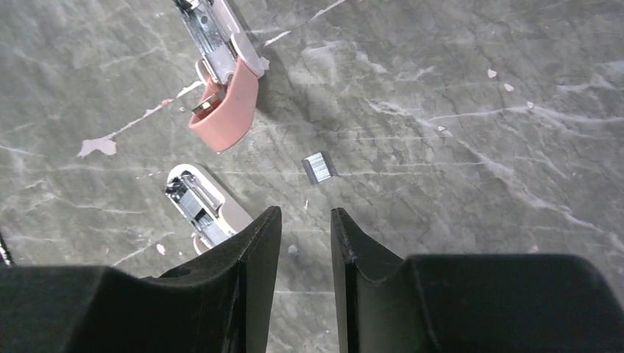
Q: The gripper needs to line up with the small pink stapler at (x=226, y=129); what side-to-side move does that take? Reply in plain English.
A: 1.2 inches to the left, more or less.
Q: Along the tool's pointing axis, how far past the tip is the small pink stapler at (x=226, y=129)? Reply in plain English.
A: Still 0.5 inches.
